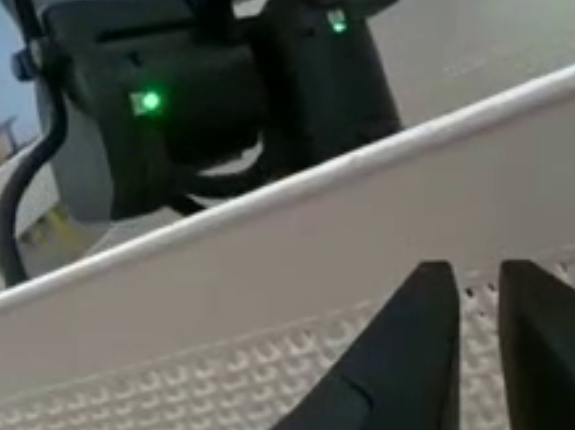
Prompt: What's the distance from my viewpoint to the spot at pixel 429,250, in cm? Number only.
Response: 11.9

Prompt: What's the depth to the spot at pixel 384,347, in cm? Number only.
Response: 8.1

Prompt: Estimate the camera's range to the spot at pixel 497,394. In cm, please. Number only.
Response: 13.2

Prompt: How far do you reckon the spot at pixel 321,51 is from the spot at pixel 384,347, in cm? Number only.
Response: 22.6

